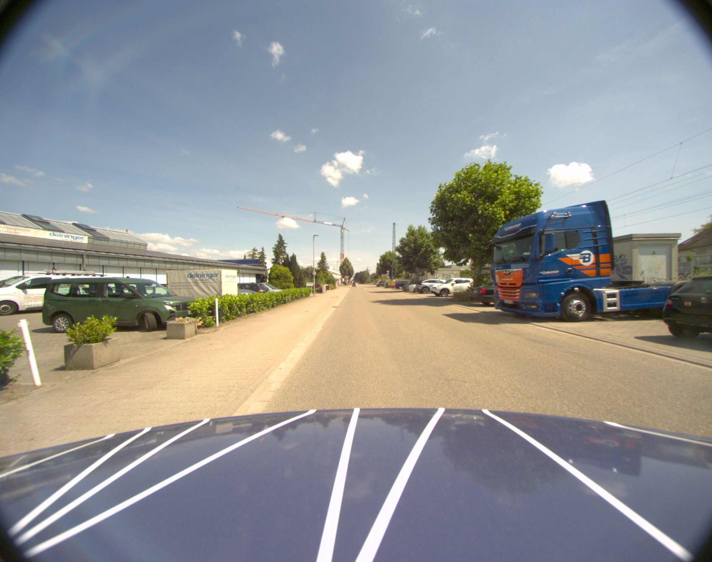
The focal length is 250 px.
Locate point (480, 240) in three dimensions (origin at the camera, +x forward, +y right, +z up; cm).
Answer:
(1439, 705, 247)

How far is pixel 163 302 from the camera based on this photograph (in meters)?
8.21

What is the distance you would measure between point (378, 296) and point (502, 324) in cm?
1565

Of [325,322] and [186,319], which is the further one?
[325,322]

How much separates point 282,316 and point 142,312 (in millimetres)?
5318

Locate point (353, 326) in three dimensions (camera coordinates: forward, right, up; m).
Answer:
(9.02, -0.13, -1.54)

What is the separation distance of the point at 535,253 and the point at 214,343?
32.6 ft

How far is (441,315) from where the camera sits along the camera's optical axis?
35.9 ft

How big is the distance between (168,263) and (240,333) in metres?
17.6

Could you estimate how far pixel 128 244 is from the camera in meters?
25.1

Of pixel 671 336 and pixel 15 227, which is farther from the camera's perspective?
pixel 15 227

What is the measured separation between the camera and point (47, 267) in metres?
14.3

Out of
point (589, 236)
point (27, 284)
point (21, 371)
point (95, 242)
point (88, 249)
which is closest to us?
point (21, 371)

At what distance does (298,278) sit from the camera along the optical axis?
1372 inches

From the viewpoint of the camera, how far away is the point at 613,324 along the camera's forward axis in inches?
319

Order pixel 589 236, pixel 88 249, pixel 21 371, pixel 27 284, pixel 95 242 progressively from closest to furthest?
1. pixel 21 371
2. pixel 589 236
3. pixel 27 284
4. pixel 88 249
5. pixel 95 242

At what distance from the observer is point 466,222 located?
15249mm

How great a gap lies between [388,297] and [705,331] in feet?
60.6

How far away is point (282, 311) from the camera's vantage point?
14.1m

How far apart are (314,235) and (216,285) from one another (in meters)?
16.0

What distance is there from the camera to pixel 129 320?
25.7ft

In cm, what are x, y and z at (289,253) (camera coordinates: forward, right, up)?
(3528, -963, 420)

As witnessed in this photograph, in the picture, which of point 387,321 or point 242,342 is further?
point 387,321
